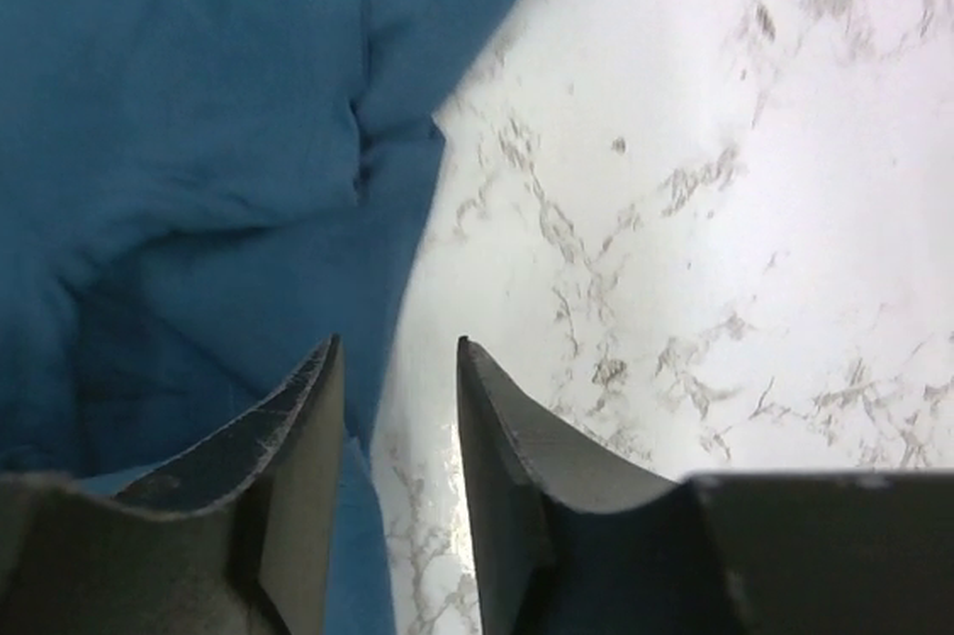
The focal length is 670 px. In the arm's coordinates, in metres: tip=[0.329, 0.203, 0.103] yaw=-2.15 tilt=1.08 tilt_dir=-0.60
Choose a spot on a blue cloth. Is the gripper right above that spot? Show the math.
Blue cloth: pixel (160, 75)
Going straight down, the gripper lands at: (394, 375)
Gap right in the picture: about -0.075 m
Gap up in the picture: about 0.092 m
Picture right, in the arm's axes = (cos(yaw), sin(yaw)) = (cos(-2.15), sin(-2.15)) = (-0.547, -0.837)
Picture up, in the arm's axes = (-sin(yaw), cos(yaw)) = (0.837, -0.547)
Move = gap right * picture right + gap up * picture up = -0.075 * (-0.547, -0.837) + 0.092 * (0.837, -0.547) = (0.118, 0.012) m
Goal = tip + move = (0.329, 0.203) + (0.118, 0.012) = (0.447, 0.215) m
Length of the move = sqrt(0.118^2 + 0.012^2) = 0.119 m
Lined up (within 0.02 m)? 0.119 >= 0.02, so no
